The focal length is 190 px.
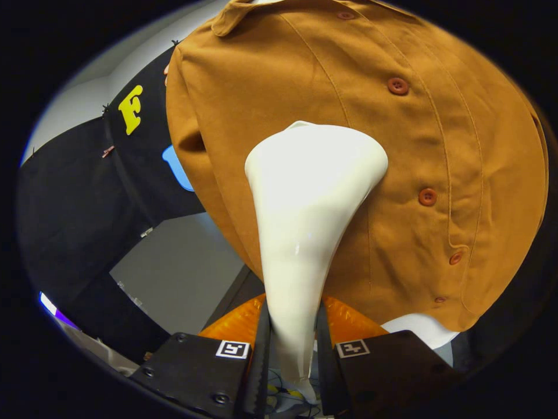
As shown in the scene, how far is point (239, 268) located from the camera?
214 mm

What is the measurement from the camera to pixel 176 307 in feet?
0.632

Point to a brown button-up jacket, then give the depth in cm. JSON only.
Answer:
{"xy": [278, 99], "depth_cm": 12.0}

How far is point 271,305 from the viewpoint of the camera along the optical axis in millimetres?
108

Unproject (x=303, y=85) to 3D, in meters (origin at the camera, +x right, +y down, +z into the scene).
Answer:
(0.015, -0.103, 0.109)

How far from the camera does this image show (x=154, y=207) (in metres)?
1.021

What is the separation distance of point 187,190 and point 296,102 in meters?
0.894

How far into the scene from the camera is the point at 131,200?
0.978 meters

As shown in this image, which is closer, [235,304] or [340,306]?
[340,306]

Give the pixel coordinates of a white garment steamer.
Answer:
(307, 203)

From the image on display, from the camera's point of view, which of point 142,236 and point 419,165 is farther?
point 142,236

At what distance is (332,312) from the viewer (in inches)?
4.06

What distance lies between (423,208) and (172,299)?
31.1cm

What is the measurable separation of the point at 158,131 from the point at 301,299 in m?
1.001

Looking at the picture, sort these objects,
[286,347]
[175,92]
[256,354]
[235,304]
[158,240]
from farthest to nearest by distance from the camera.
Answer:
[158,240], [235,304], [175,92], [286,347], [256,354]

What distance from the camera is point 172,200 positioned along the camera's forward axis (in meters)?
0.944

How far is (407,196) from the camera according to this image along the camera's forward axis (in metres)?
0.117

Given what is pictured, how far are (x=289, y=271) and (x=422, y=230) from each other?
0.112m

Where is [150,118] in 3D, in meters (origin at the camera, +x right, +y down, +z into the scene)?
(-0.660, -0.530, 0.684)

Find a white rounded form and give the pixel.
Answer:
(421,326)
